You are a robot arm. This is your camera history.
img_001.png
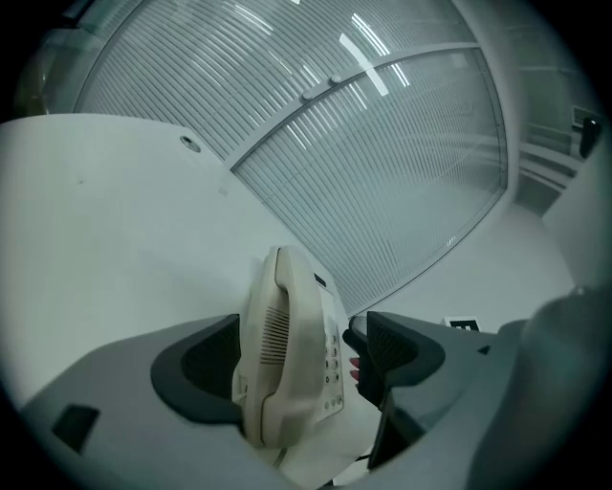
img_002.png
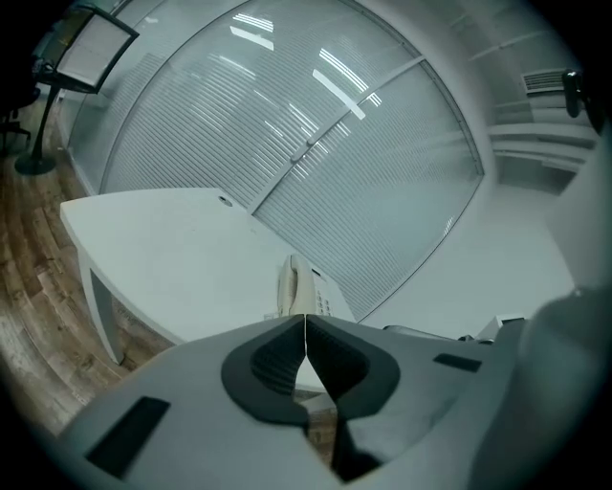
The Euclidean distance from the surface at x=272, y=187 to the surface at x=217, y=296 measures 0.552 m.
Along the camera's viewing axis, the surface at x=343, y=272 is 0.871 m out.
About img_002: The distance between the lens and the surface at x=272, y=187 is 0.630 m.
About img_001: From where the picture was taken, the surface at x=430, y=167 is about 0.482 m away.
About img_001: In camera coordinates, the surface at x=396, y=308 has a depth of 0.808 m.
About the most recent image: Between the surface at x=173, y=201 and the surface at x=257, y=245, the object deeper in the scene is the surface at x=257, y=245.
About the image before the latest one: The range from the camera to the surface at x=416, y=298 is 0.769 m.
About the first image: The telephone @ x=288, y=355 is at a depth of 0.093 m.
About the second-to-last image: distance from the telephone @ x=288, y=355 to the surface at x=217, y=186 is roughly 0.358 m
